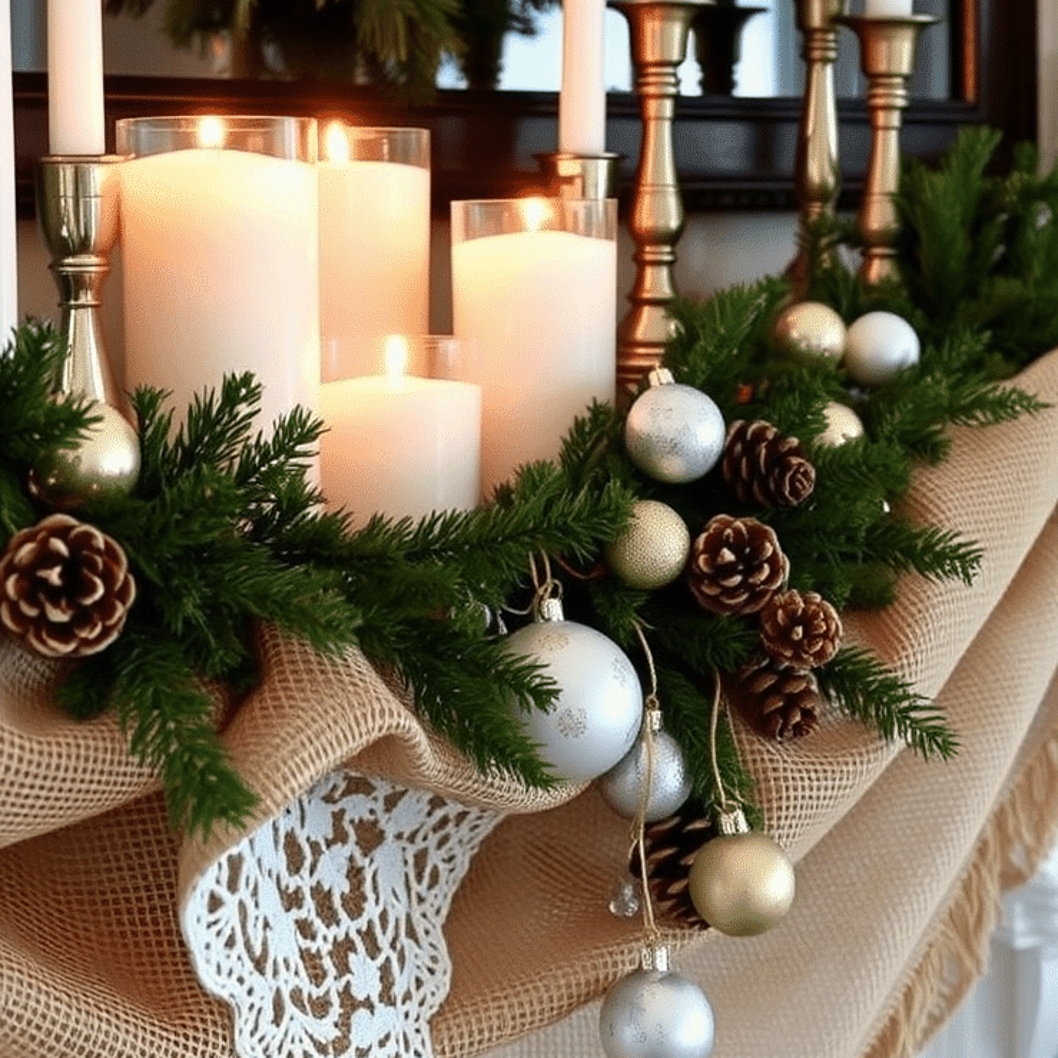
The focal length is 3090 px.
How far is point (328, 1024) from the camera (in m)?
1.114
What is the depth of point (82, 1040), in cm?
106.5
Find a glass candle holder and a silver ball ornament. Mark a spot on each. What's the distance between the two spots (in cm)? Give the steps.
Glass candle holder: pixel (222, 256), depth ≈ 113.3 cm
Silver ball ornament: pixel (581, 695), depth ≈ 112.6 cm
Gap in the image plane ≈ 20.7 cm
Depth gap = 113.3 - 112.6 = 0.7 cm
Total distance = sqrt(gap in the image plane^2 + depth gap^2) = sqrt(20.7^2 + 0.7^2) = 20.7 cm
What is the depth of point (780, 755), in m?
1.215
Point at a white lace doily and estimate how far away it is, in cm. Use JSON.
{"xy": [340, 949], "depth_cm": 113.3}
